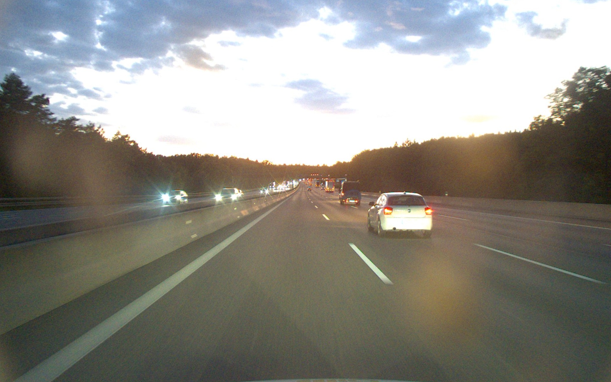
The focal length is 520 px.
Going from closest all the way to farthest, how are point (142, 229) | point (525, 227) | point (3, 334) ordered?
point (3, 334) → point (142, 229) → point (525, 227)

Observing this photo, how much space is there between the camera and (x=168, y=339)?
523 centimetres

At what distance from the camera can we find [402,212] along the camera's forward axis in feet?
49.5

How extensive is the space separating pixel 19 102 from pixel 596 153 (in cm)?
8095

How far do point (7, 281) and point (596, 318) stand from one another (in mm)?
6737

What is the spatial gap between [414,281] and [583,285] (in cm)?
256

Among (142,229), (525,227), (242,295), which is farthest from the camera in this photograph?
(525,227)

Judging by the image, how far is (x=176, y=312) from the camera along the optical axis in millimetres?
6350

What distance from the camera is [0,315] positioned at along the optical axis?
5384mm

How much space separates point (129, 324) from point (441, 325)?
3506 mm

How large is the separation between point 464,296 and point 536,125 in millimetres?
63151

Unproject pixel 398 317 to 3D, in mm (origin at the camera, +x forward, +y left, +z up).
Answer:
(6079, -1091, -1426)

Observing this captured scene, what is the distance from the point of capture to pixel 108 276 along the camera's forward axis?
27.3 ft

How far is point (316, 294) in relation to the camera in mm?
7355

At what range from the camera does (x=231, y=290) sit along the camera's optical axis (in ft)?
25.2

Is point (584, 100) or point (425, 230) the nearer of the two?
point (425, 230)

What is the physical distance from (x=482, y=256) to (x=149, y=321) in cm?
809

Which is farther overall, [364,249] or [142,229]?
[364,249]

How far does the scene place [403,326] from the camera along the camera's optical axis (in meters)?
5.74

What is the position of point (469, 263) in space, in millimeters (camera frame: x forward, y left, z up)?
(10486, -3346, -1413)

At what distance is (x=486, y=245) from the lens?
1379 centimetres

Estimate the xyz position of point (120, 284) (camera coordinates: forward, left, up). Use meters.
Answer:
(8.09, 2.88, -1.39)

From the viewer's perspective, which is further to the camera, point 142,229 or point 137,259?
point 142,229
